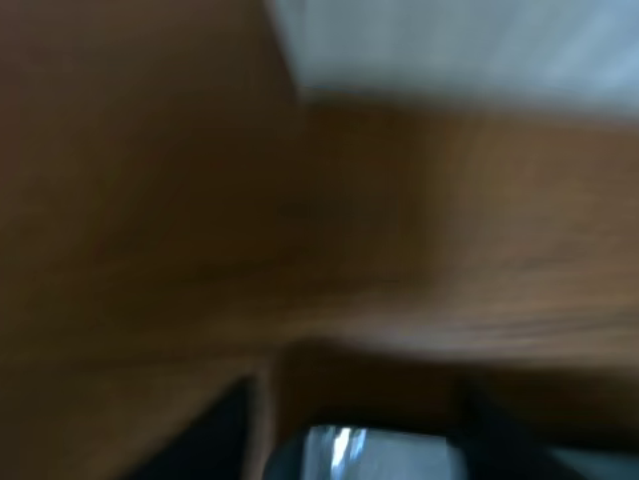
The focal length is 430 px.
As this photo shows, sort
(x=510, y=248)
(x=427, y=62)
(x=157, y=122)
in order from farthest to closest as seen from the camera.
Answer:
(x=157, y=122) → (x=510, y=248) → (x=427, y=62)

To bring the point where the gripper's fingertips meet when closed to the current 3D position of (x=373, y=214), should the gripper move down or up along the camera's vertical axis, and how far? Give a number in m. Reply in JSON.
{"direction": "up", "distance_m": 0.048}

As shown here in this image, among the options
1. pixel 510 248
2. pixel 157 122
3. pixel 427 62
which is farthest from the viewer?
pixel 157 122

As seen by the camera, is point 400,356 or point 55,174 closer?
point 400,356

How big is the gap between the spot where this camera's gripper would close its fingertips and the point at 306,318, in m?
0.11

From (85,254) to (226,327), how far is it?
0.08 m

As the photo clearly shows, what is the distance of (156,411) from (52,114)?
154mm

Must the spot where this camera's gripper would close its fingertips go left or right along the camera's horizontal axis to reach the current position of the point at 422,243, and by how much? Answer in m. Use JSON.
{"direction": "right", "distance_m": 0.041}

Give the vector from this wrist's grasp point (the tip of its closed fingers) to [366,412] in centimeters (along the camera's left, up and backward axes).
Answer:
(-1.5, -4.4, -10.2)

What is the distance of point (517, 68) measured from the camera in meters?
0.17

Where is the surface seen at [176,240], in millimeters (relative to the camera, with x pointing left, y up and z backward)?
(68, 0, -213)

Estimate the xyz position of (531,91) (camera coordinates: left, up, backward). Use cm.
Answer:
(-9.6, 6.7, -18.6)

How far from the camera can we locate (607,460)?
0.18 metres

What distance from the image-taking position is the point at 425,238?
202mm

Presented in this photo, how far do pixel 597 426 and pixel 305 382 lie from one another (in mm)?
137

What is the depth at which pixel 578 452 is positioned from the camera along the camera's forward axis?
0.607 feet

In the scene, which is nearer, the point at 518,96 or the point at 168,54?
the point at 518,96

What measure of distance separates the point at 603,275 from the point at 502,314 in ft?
0.17

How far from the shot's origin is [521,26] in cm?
14.3

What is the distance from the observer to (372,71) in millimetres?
190

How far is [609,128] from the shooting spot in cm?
19.5

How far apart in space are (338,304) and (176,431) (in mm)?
97

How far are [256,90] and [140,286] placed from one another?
0.11 m

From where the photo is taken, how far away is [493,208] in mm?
199

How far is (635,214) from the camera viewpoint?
0.19 meters

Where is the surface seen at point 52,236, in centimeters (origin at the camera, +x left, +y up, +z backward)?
(12.9, 0.2, -21.9)
